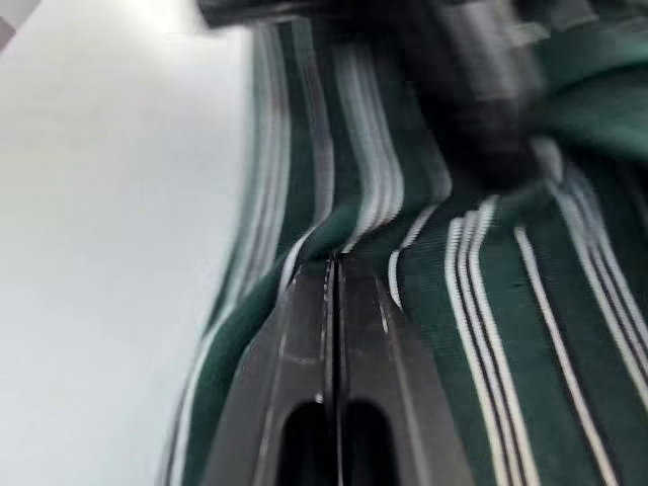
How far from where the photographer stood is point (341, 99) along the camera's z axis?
0.12 meters

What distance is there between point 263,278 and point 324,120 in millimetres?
69

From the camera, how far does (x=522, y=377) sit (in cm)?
8.1

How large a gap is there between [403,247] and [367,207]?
18 mm

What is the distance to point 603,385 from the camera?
0.08 m

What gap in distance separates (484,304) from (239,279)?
73 millimetres

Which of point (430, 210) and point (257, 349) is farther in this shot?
point (430, 210)

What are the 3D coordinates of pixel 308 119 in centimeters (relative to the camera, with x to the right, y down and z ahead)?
(-0.8, -5.4, 12.2)

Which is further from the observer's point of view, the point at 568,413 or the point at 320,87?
the point at 320,87

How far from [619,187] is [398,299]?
8.1 cm

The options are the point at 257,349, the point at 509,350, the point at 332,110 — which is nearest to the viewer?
the point at 257,349

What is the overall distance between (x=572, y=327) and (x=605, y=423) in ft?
0.08

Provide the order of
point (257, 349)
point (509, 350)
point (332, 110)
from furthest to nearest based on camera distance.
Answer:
1. point (332, 110)
2. point (509, 350)
3. point (257, 349)

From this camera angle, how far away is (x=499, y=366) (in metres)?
0.08

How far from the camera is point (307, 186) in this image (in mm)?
107

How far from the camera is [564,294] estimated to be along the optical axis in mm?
90

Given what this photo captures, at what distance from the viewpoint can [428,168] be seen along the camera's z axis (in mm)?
104

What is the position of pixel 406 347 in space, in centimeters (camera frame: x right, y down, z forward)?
(1.5, 1.8, 6.0)

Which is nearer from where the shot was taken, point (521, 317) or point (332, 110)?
point (521, 317)

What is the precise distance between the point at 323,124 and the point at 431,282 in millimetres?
73

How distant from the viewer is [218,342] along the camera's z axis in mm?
82

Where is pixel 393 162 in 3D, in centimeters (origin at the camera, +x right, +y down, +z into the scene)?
(2.3, -3.2, 10.6)

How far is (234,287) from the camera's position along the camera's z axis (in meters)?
0.09
